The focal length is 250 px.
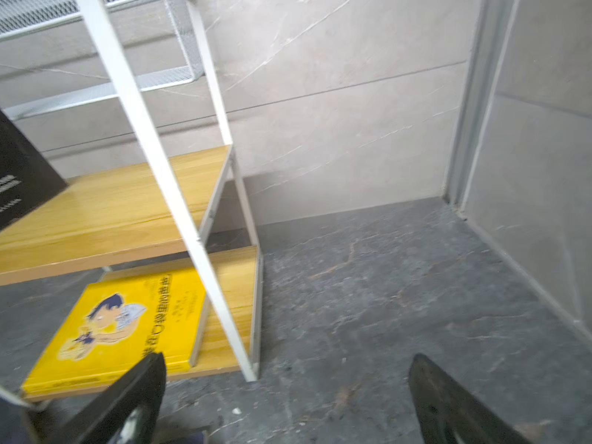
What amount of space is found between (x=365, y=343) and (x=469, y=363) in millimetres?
109

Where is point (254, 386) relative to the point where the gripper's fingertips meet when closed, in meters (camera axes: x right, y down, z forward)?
(-0.046, 0.133, 0.200)

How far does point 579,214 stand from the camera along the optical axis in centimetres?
32.7

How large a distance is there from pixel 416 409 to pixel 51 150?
0.665m

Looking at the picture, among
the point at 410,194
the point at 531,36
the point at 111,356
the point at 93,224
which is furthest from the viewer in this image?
the point at 410,194

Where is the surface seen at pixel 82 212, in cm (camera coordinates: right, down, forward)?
(-21.7, -0.9, 24.4)

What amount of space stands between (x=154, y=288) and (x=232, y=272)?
116mm

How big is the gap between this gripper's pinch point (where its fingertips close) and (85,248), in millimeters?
198

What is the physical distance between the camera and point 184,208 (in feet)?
0.543

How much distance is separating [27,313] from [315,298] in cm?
54.4

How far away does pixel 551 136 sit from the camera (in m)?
0.350

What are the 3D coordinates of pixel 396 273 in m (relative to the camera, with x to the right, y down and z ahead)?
(0.154, 0.076, 0.393)

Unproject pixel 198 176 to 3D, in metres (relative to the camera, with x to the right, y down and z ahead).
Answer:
(-0.107, -0.047, 0.268)

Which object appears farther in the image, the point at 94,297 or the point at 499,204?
the point at 499,204

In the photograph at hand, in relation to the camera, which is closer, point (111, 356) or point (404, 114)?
point (111, 356)

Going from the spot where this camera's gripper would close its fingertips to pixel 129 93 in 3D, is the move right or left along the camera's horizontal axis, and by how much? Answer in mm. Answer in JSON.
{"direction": "left", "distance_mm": 76}

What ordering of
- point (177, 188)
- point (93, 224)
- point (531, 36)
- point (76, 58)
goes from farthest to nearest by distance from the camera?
point (76, 58) > point (531, 36) > point (93, 224) > point (177, 188)

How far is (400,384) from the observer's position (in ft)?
0.906

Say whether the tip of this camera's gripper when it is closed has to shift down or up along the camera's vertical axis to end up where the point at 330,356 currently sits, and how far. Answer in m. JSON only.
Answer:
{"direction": "down", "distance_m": 0.105}

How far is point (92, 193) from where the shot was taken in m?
0.279

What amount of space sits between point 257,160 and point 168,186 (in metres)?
0.359

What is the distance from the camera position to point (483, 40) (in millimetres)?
405

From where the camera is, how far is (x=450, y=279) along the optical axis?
1.215ft

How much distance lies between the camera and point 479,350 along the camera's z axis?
0.291 meters

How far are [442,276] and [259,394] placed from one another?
0.968 feet

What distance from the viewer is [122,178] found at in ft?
0.987

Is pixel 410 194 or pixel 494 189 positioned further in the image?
pixel 410 194
